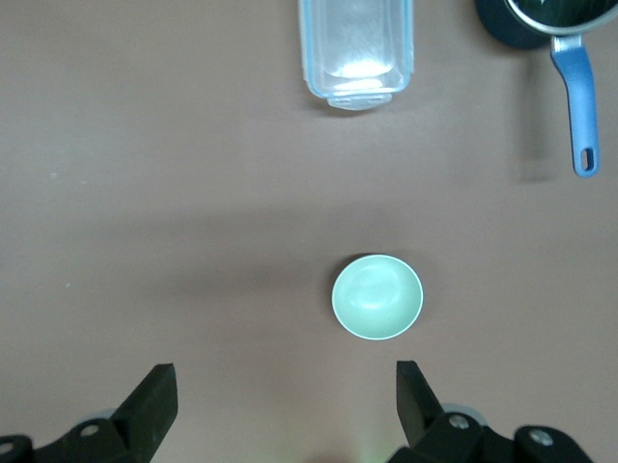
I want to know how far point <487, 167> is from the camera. Around 0.568 m.
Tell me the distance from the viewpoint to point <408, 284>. Around 0.590 m.
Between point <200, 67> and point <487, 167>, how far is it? Around 0.457 m.
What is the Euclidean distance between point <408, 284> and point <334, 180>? Around 0.200 m.
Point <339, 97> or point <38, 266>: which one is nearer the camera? Point <339, 97>.
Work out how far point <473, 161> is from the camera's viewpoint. Around 0.567 m.
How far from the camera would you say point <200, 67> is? Around 0.551 m.
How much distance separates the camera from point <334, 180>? Around 0.580 m.
